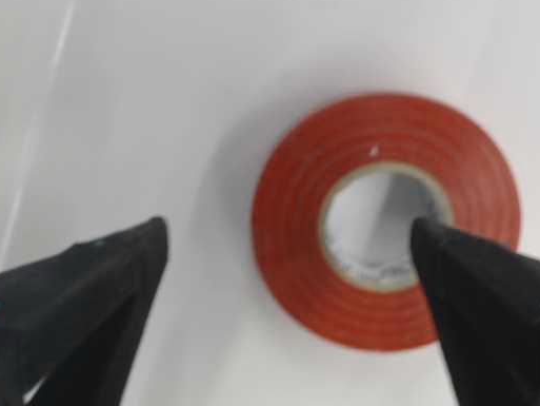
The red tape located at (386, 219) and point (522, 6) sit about 7.3 cm from each other.
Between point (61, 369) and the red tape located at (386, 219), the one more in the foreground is point (61, 369).
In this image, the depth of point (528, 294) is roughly 10.7 cm.
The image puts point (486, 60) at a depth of 19.6 cm.
